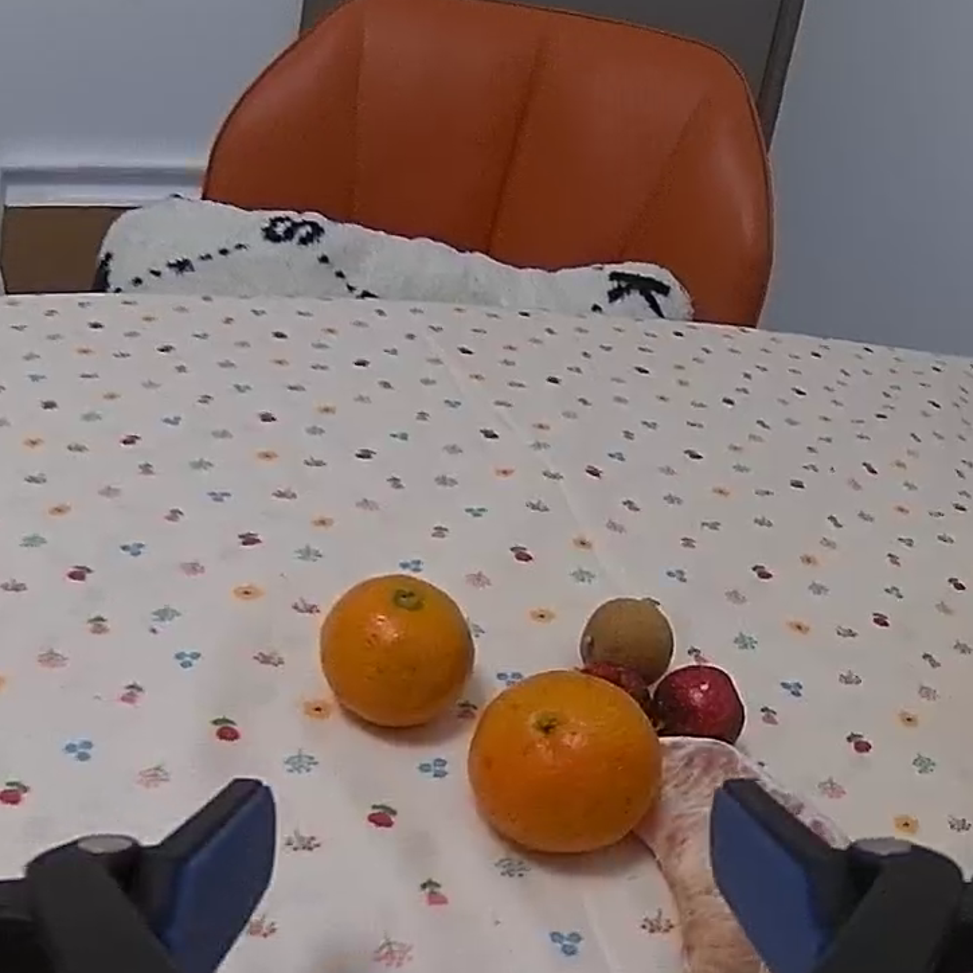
Input: which direction does the small orange at (391, 636) need to be dragged to reach the brown fruit at (630, 636), right or left?
Output: right
Input: Is the small orange at (391, 636) too wide for gripper fingers that max out at 0.06 metres? Return a boolean.
Output: false
